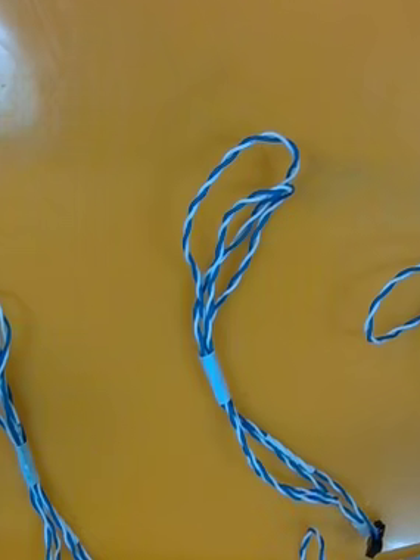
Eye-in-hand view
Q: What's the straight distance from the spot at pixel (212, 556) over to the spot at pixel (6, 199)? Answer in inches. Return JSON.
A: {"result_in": 6.2}
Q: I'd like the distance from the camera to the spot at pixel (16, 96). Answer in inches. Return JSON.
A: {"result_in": 7.3}
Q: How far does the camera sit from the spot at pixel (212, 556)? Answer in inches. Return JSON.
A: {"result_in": 8.9}
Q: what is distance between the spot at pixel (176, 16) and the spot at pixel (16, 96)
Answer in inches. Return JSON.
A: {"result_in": 2.1}
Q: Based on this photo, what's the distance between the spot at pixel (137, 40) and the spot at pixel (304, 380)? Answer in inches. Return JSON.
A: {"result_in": 4.8}
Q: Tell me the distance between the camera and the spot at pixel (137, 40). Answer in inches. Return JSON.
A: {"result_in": 7.1}
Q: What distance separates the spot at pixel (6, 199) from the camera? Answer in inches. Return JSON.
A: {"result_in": 7.6}
